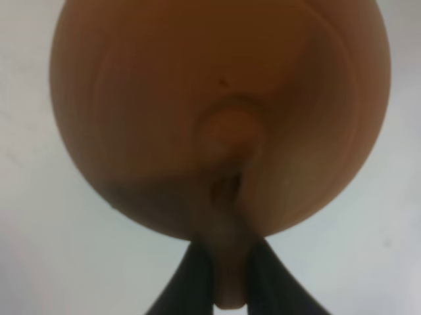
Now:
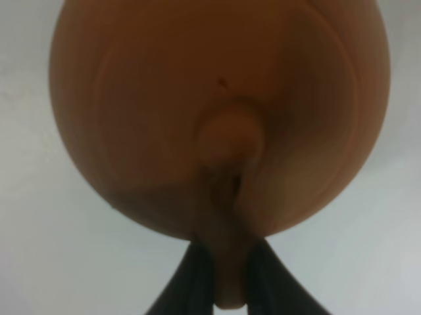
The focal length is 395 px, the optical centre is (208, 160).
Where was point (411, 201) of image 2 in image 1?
[354, 189]
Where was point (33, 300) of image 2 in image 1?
[59, 255]
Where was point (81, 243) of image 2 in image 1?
[99, 212]
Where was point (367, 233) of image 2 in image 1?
[319, 212]
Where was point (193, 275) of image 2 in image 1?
on the gripper
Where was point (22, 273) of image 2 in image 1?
[52, 233]
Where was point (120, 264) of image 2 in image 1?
[128, 229]
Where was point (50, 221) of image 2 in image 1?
[76, 194]
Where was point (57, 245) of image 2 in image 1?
[80, 213]
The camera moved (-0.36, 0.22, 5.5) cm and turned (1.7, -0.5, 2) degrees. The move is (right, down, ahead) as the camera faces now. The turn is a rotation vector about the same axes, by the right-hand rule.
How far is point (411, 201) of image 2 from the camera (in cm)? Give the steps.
Match in image 1: (354, 189)
Lens distortion: small
With the camera's turn undone = (354, 189) rotated by (-1.7, 0.5, -2) degrees = (359, 196)
Shift in x = 359 - 411 = -52 px
Pixels from centre = 359 - 208 = 151 px
Depth = (focal length * move right - pixels from centre * move ahead) / shift = (395 * (-0.36) - 151 * 5.5) / (-52) = (-142.2 - 830.5) / (-52) = -972.7 / (-52) = 18.7 cm
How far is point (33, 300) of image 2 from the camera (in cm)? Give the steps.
Match in image 1: (59, 255)
Lens distortion: small
With the camera's turn undone = (59, 255) rotated by (-1.7, 0.5, -2) degrees = (65, 272)
Shift in x = 65 - 33 = 32 px
Pixels from centre = 65 - 208 = -143 px
Depth = (focal length * move right - pixels from centre * move ahead) / shift = (395 * (-0.36) - (-143) * 5.5) / 32 = (-142.2 - (-786.5)) / 32 = 644.3 / 32 = 20.1 cm
